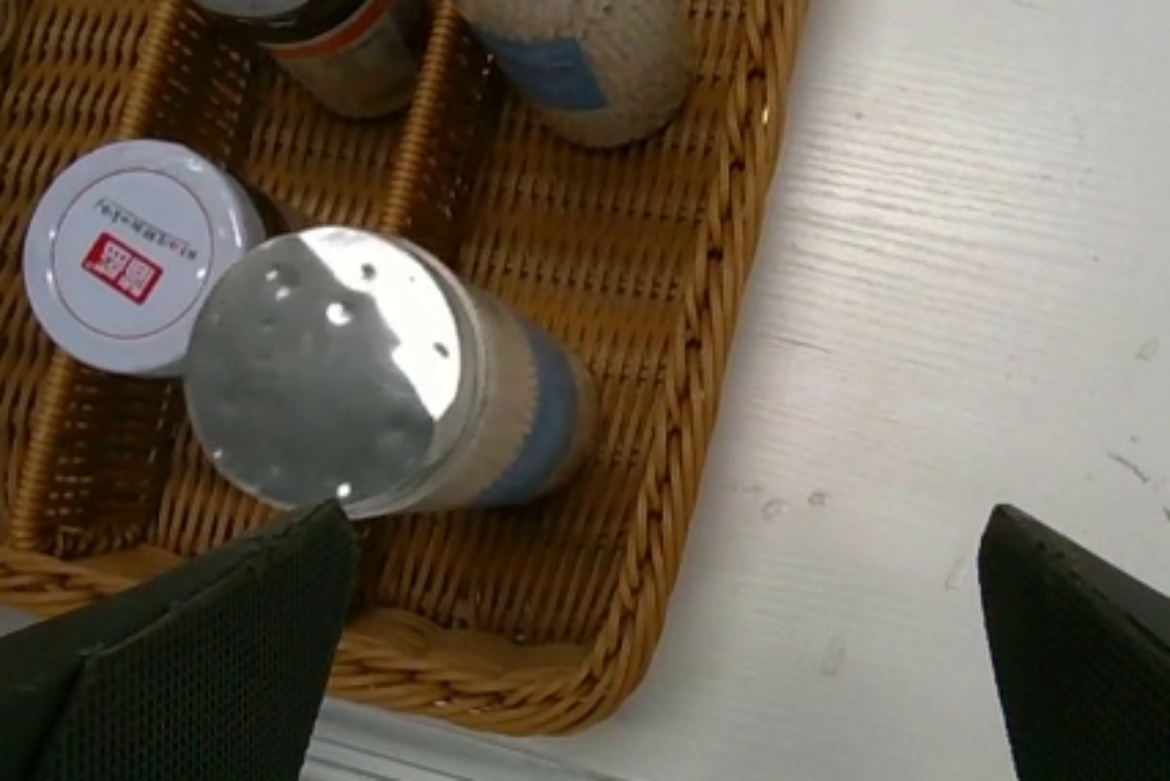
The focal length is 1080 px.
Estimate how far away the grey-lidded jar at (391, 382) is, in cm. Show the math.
Real span ≈ 5.3 cm
Opposite edges: (372, 516), (412, 245)
Apparent span = √((412 − 372)² + (516 − 245)²) = 274 px
Depth = focal length × real span / apparent span = 1080 × 5.3 / 274 = 20.9 cm
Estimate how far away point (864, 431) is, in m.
0.358
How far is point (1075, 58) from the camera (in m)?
0.362
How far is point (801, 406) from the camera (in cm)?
36.0
